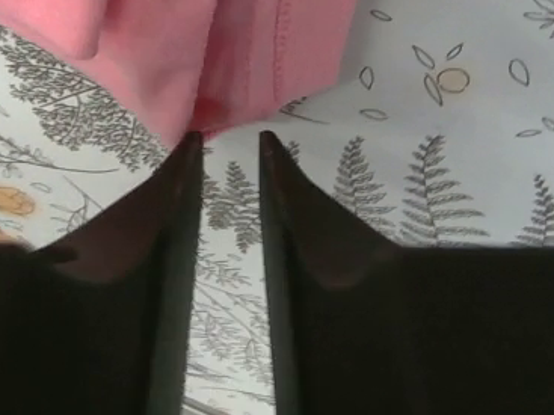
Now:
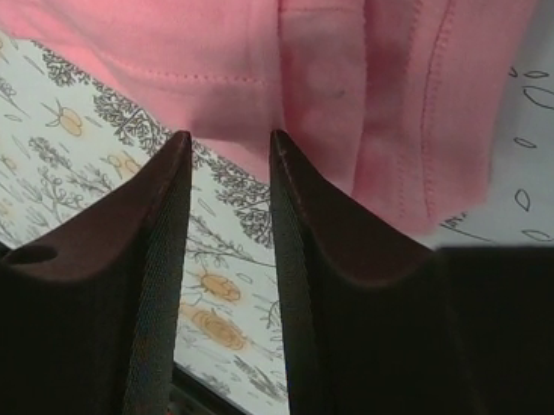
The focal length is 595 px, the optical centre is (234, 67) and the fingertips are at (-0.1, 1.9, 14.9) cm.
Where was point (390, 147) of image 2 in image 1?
[241, 24]
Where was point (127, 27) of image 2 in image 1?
out of view
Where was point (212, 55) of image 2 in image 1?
out of view
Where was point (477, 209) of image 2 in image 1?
[322, 91]
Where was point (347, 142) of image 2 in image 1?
[197, 24]
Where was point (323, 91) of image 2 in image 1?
out of view
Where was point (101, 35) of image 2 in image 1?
out of view
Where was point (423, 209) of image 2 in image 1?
[269, 93]
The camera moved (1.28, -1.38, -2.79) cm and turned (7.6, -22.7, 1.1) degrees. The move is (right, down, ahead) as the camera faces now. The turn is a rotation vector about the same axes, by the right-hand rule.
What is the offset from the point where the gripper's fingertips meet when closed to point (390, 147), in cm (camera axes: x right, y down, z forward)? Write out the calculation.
Match in image 1: (241, 24)
Lens distortion: small
Corrected for the turn = (241, 24) rotated by (-7.6, 22.7, -1.1) degrees = (491, 101)
Parallax in x = 491 - 390 = 101 px
Pixels from centre = 491 - 234 = 257 px
Depth = (focal length * move right - pixels from centre * move ahead) / parallax = (595 * 1.28 - 257 * (-2.79)) / 101 = (761.6 - (-717.03)) / 101 = 1478.63 / 101 = 14.6 cm
Right of the camera = (x - centre x) * depth / focal length = (390 - 234) * 14.6 / 595 = 3.8 cm
Down from the camera = (y - centre y) * depth / focal length = (147 - 67) * 14.6 / 595 = 2.0 cm
From the fingertips = (right, down, depth) - fingertips = (3.8, 2.0, 14.6) - (-0.1, 1.9, 14.9) = (3.9, 0.1, -0.3) cm
Between the fingers? maybe
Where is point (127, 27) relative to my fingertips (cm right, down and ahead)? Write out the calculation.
Match in image 1: out of view, so can't triangulate
Estimated depth ≈ 13.7 cm
Right of the camera = (x - centre x) * depth / focal length = (127 - 234) * 13.7 / 595 = -2.5 cm
Down from the camera = (y - centre y) * depth / focal length = (27 - 67) * 13.7 / 595 = -0.9 cm
From the fingertips = (right, down, depth) - fingertips = (-2.5, -0.9, 13.7) - (-0.1, 1.9, 14.9) = (-2.4, -2.8, -1.2) cm
Between the fingers? no
